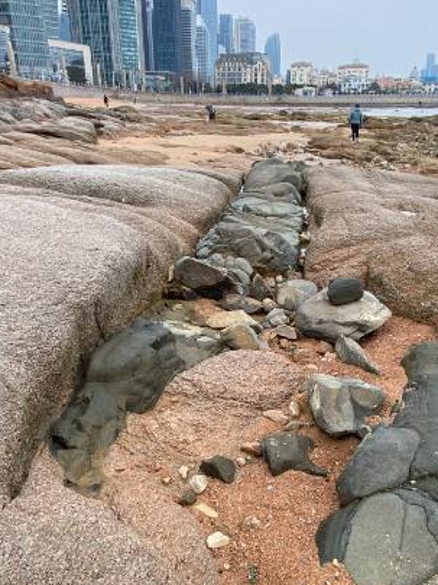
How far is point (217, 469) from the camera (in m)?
3.91
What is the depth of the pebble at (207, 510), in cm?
358.1
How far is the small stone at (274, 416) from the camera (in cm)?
457.8
